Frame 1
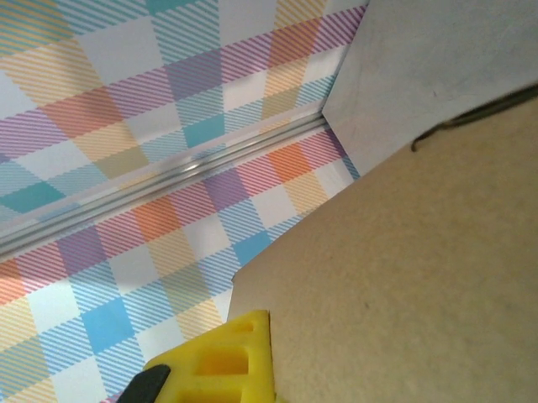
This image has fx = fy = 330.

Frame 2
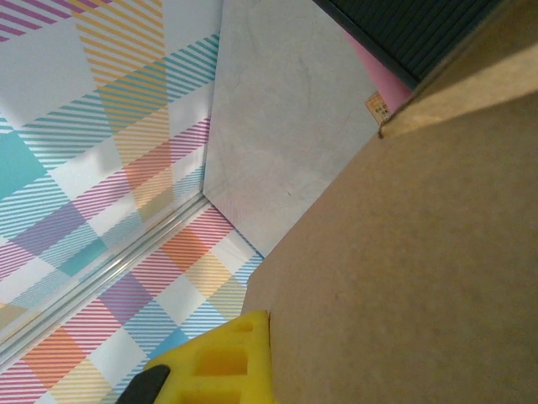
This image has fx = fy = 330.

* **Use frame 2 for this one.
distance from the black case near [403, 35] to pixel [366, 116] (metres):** 0.14
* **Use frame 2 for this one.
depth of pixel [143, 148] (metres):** 0.50
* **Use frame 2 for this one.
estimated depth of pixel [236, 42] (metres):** 0.40
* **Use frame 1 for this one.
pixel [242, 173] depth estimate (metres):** 0.82
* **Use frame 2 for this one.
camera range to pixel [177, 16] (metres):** 0.35
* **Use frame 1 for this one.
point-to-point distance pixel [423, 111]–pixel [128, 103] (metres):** 0.46
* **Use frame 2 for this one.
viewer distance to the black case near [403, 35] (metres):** 0.19
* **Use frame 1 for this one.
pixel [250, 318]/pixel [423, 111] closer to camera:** pixel [250, 318]
